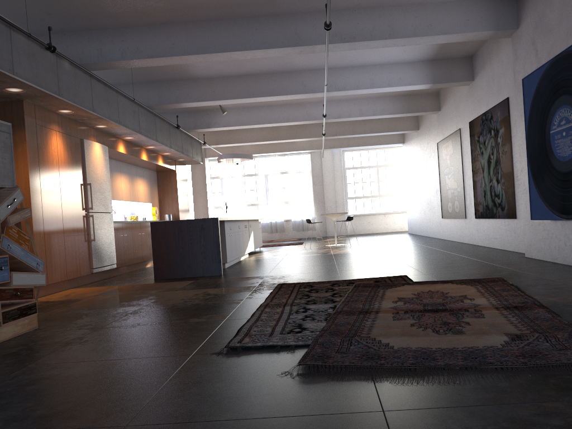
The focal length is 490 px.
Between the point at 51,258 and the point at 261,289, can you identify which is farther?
the point at 51,258

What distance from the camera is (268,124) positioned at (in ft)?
44.0

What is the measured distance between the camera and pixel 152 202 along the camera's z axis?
13.2m

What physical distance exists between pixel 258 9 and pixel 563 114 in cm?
447

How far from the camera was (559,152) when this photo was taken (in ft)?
21.1

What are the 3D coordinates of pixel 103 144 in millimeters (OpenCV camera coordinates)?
(-3716, -1463, 9006)

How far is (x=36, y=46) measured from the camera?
6.25m

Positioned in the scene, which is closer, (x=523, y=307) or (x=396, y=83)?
(x=523, y=307)

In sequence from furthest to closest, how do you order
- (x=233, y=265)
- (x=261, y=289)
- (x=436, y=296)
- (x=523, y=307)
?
(x=233, y=265), (x=261, y=289), (x=436, y=296), (x=523, y=307)

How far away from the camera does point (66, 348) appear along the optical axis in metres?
3.64

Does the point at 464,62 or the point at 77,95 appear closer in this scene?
the point at 77,95

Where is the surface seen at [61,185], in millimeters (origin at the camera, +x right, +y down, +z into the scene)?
(-3757, -615, 7574)

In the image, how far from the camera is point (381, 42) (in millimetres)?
7617

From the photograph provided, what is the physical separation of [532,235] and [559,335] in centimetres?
495

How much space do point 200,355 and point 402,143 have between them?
16868 millimetres

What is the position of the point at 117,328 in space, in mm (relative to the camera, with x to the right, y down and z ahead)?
(-1638, 892, 4266)

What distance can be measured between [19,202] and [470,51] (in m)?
8.73

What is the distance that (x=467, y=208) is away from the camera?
11.4m

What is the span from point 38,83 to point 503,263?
6688 mm

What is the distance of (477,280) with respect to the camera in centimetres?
549

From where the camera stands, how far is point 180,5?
22.9ft

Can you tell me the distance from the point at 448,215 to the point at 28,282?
1071 centimetres

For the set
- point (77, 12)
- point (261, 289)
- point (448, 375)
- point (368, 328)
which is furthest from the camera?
point (77, 12)
